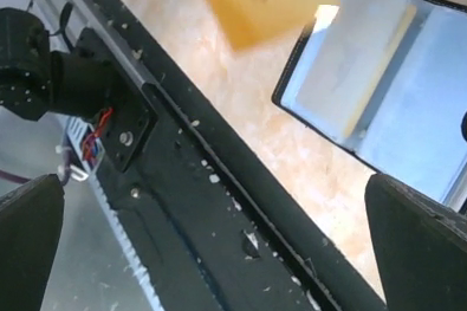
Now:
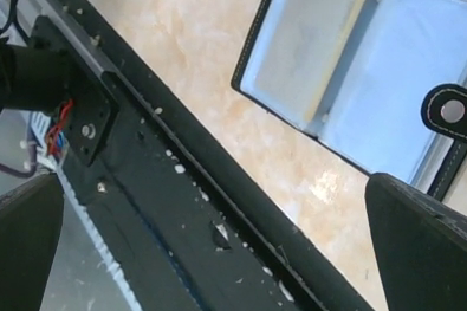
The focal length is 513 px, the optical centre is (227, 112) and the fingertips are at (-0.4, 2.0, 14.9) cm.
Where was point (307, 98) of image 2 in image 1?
[347, 114]
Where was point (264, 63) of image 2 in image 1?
[306, 80]
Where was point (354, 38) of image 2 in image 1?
[396, 59]
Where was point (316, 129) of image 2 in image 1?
[353, 144]
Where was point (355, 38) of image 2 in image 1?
[397, 59]
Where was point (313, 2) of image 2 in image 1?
[359, 25]
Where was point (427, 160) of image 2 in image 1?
[462, 176]
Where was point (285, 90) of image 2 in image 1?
[325, 106]
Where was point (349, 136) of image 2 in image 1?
[386, 151]
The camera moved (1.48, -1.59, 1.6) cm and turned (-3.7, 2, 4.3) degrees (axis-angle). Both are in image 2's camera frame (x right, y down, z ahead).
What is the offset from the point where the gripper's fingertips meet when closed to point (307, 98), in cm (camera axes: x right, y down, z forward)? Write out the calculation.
Same point in image 1: (347, 114)
Lens distortion: small
Corrected for the turn = (347, 114) rotated by (3.7, -2, -4.3) degrees = (327, 73)
Disparity in y = 73 - 98 = -25 px
Pixels from centre = 73 - 112 = -39 px
Depth = (focal length * move down - pixels from centre * move ahead) / disparity = (513 * (-1.59) - (-39) * 1.6) / (-25) = (-815.67 - (-62.4)) / (-25) = -753.27 / (-25) = 30.1 cm
Right of the camera = (x - centre x) * depth / focal length = (307 - 227) * 30.1 / 513 = 4.7 cm
Down from the camera = (y - centre y) * depth / focal length = (98 - 112) * 30.1 / 513 = -0.8 cm
From the fingertips = (right, down, depth) - fingertips = (4.7, -0.8, 30.1) - (-0.4, 2.0, 14.9) = (5.1, -2.8, 15.2) cm
Is that point where the fingertips would close? no
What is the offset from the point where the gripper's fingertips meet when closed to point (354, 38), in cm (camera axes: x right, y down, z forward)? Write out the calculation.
Same point in image 1: (396, 59)
Lens distortion: small
Corrected for the turn = (396, 59) rotated by (3.7, -2, -4.3) degrees = (372, 14)
Disparity in y = 14 - 38 = -24 px
Pixels from centre = 14 - 112 = -98 px
Depth = (focal length * move down - pixels from centre * move ahead) / disparity = (513 * (-1.59) - (-98) * 1.6) / (-24) = (-815.67 - (-156.8)) / (-24) = -658.87 / (-24) = 27.5 cm
Right of the camera = (x - centre x) * depth / focal length = (354 - 227) * 27.5 / 513 = 6.8 cm
Down from the camera = (y - centre y) * depth / focal length = (38 - 112) * 27.5 / 513 = -4.0 cm
From the fingertips = (right, down, depth) - fingertips = (6.8, -4.0, 27.5) - (-0.4, 2.0, 14.9) = (7.2, -6.0, 12.6) cm
Is that point where the fingertips would close? no
